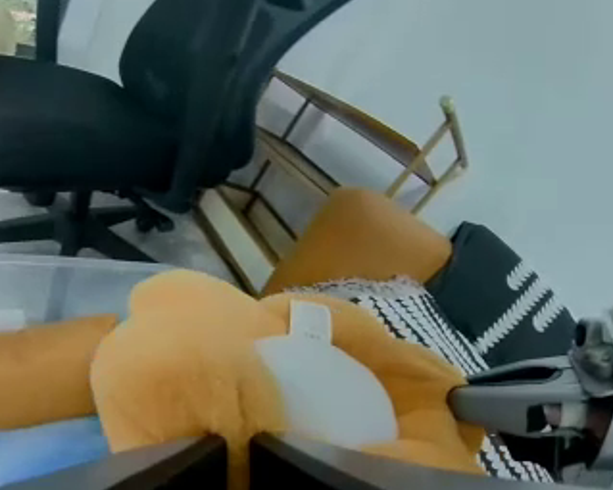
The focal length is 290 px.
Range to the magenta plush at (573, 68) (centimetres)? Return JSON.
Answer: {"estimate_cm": null}
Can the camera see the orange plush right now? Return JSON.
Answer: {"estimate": true}
